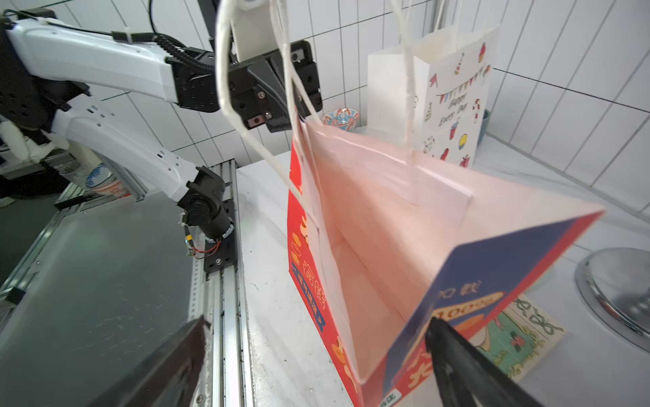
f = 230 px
gripper aim correction toward the paper at (522, 334)	283 mm to the right; 202 mm down.
the paper at (522, 334) offset from the gripper tips along pointing direction	145 mm.
gripper line-up move for the white bag at (452, 57)	198 mm to the right; 118 mm up.
fingertip approach distance the white bag at (452, 57)	328 mm.
